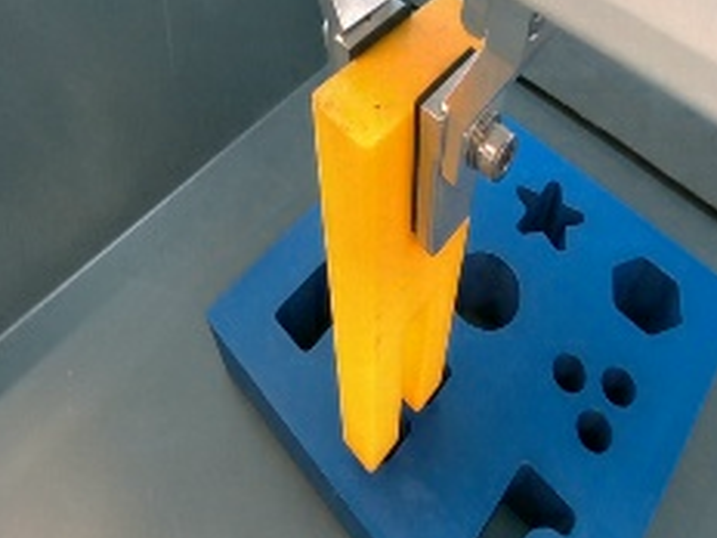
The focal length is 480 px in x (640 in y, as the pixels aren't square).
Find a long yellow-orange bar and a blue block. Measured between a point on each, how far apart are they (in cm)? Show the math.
Long yellow-orange bar: pixel (394, 304), depth ≈ 16.0 cm
Blue block: pixel (511, 514), depth ≈ 27.5 cm
Offset across the image ≈ 11.7 cm
Depth offset = 27.5 - 16.0 = 11.5 cm
Total distance = √(offset across the image² + depth offset²) = √(11.7² + 11.5²) = 16.4 cm
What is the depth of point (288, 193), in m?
0.385
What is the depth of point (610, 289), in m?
0.286
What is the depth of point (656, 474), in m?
0.238
